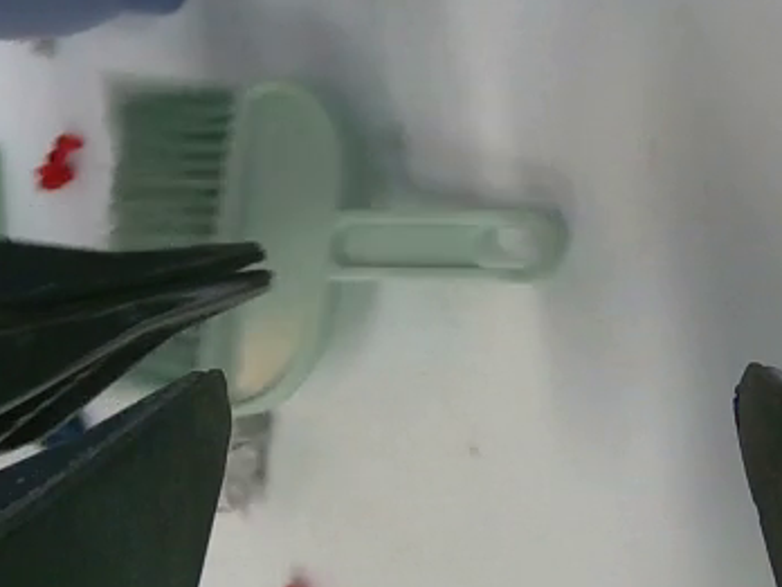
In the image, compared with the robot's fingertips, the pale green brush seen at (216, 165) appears higher.
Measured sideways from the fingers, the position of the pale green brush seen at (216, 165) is 9.4 centimetres to the left.
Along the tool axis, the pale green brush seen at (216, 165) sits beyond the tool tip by 14.6 centimetres.
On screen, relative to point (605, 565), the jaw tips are higher.
